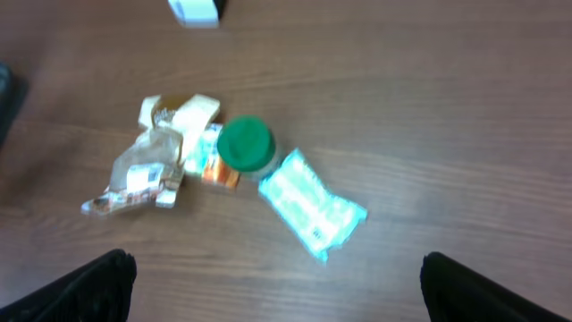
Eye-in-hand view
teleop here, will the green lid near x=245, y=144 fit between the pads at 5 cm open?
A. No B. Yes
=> A. No
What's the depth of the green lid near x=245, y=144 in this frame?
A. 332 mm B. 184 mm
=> A. 332 mm
